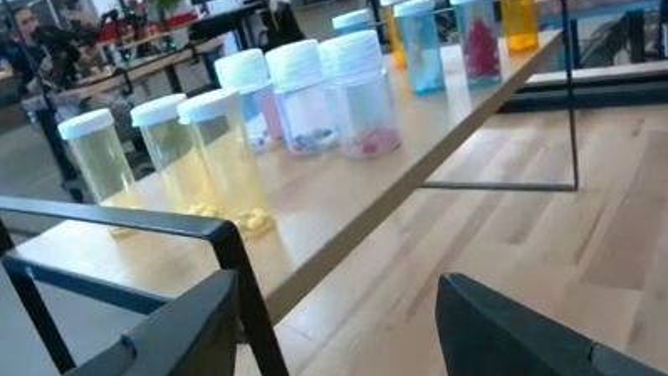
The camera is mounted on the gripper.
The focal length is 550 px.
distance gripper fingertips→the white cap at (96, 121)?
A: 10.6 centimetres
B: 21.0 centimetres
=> B: 21.0 centimetres
